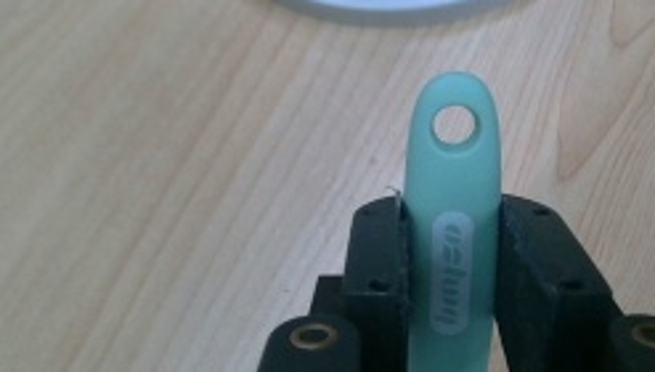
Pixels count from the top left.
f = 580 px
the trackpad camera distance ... not visible
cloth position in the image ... not in this picture
